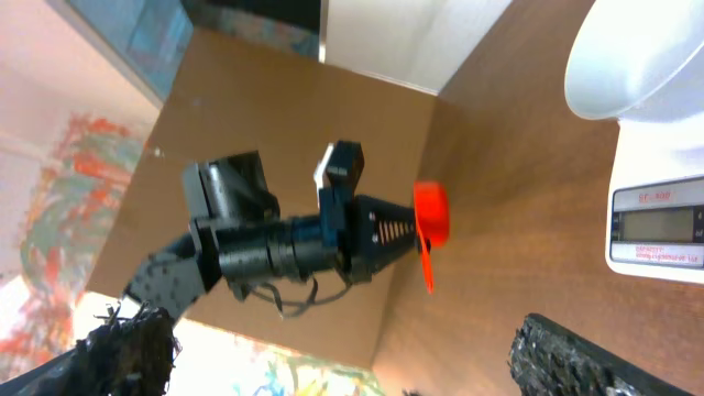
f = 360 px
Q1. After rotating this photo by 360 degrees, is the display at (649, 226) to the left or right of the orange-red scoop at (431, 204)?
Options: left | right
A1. right

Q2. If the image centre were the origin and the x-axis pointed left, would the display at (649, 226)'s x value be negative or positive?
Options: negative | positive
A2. negative

